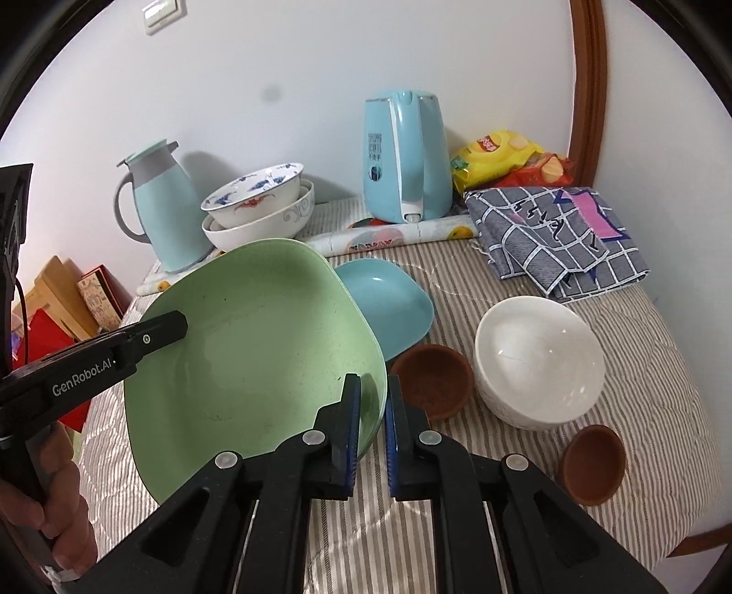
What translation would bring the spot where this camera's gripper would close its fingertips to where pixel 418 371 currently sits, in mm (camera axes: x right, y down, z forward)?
(41, 18, 121)

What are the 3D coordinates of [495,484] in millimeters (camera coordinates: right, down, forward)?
(33, 46, 60)

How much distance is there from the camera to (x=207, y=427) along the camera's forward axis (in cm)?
14.5

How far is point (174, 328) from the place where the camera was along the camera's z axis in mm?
144

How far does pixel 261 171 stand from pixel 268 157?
0.030 m

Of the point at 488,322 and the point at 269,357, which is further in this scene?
the point at 488,322

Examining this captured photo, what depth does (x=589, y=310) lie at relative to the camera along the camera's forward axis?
282 millimetres

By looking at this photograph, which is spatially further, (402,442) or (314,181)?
(314,181)

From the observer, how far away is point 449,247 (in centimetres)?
38.5

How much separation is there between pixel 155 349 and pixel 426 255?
1.103 feet

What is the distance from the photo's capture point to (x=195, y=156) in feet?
1.353

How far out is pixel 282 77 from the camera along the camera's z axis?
1.122 ft

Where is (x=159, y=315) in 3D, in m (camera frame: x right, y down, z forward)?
(-0.136, 0.002, 0.144)

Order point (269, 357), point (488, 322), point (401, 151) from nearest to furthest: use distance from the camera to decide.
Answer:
point (269, 357)
point (488, 322)
point (401, 151)

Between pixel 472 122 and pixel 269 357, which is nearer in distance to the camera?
pixel 269 357

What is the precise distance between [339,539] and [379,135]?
1.519ft

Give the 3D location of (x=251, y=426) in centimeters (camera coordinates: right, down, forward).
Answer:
(-7.2, 6.9, 14.8)

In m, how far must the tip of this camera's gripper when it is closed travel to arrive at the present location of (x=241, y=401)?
0.090

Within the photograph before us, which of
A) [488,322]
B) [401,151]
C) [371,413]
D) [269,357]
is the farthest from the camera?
[401,151]

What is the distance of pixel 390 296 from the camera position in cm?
32.1

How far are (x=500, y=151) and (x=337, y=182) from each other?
0.311 meters

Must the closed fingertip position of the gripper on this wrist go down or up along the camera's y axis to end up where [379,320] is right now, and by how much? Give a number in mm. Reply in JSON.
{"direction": "up", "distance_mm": 27}

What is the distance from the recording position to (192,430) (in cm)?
13.8

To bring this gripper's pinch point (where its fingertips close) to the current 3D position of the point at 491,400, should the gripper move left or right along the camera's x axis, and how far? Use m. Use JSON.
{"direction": "right", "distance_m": 0.088}

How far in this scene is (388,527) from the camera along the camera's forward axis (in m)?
0.175

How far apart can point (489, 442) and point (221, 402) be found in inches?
8.37

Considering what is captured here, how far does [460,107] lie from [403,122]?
0.250 meters
